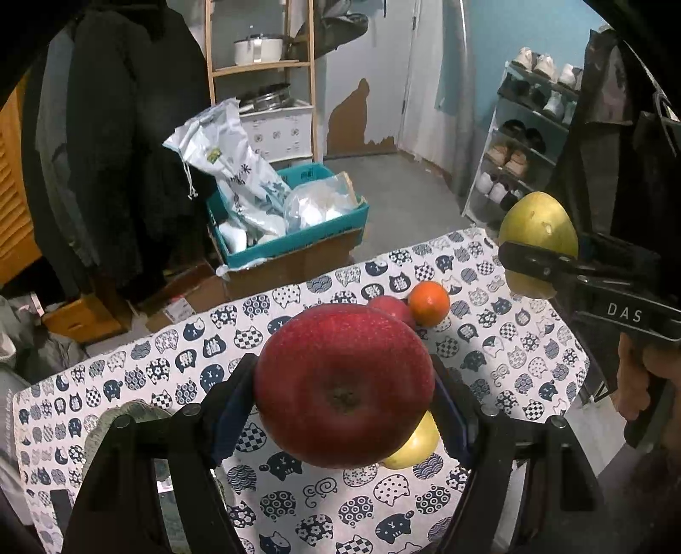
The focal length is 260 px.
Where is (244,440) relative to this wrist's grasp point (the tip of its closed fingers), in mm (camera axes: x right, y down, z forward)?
(-107, 139, 117)

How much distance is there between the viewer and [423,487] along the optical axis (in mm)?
226

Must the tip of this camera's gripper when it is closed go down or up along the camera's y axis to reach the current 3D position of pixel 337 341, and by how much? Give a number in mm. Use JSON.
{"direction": "up", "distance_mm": 18}

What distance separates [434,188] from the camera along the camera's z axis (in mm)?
1452

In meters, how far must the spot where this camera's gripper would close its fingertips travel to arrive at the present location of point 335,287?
0.275

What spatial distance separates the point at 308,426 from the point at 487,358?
0.379 m

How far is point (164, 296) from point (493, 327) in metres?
0.841

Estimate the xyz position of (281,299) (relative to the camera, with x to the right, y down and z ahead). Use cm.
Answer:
(-8.5, 1.8, 37.9)

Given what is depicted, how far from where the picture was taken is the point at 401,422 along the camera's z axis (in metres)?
0.075

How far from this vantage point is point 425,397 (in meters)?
0.081

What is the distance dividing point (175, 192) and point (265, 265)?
273 mm

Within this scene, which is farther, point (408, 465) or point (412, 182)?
point (412, 182)

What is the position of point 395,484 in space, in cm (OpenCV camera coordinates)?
(6.5, 22.7, 23.5)

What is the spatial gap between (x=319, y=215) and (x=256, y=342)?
1.151 feet

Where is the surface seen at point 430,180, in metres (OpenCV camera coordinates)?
(0.596, -0.700, 1.525)

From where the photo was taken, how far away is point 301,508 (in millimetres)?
205

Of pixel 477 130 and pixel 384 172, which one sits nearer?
pixel 477 130

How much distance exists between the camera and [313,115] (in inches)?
24.95

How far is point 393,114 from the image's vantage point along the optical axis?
5.014ft

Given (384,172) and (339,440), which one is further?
(384,172)

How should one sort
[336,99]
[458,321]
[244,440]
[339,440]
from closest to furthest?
1. [339,440]
2. [244,440]
3. [458,321]
4. [336,99]

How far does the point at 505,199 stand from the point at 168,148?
1.250 meters

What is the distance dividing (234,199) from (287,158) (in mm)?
283

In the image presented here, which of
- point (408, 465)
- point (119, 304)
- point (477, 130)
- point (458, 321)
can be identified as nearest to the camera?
point (408, 465)

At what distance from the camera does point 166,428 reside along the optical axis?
6.1cm

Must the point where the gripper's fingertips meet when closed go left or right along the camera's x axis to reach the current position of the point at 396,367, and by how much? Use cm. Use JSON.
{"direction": "right", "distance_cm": 1.9}

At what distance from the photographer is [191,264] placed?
72.9cm
